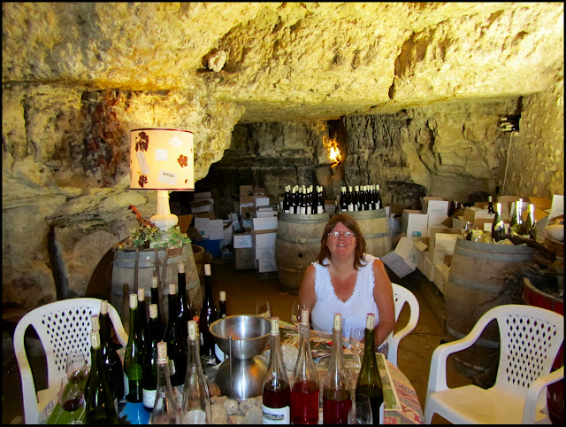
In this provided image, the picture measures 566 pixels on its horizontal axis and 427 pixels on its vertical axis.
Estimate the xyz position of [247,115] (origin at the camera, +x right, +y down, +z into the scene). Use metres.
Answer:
(-0.45, -1.24, 4.69)

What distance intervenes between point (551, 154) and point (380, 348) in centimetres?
247

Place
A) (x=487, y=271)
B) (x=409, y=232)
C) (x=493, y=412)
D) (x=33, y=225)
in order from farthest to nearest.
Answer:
(x=409, y=232) > (x=33, y=225) > (x=487, y=271) > (x=493, y=412)

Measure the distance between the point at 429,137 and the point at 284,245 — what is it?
92.9 inches

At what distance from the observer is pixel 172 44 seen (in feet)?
8.84

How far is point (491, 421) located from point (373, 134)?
4.23m

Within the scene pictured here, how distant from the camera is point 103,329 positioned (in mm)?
1440

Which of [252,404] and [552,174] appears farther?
[552,174]

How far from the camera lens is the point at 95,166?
3092 mm

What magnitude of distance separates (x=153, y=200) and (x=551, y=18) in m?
3.74

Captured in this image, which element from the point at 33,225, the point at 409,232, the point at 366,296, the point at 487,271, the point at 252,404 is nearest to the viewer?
the point at 252,404

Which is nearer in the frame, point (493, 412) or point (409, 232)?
point (493, 412)

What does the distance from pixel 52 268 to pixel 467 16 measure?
4175 millimetres

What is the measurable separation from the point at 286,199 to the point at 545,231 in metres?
3.07

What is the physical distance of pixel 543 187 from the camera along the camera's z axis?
3.32 meters

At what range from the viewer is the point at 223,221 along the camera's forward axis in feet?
22.1

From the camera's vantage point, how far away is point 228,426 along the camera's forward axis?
3.67ft

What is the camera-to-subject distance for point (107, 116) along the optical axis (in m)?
3.04

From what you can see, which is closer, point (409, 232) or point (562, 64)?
point (562, 64)

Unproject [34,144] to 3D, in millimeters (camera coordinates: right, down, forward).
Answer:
(-1838, -506, 2730)

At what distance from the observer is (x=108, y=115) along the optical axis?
3.04 m

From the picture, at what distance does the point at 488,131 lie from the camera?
168 inches

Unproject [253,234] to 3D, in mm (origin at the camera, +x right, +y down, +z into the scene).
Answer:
(-420, 295, 5242)
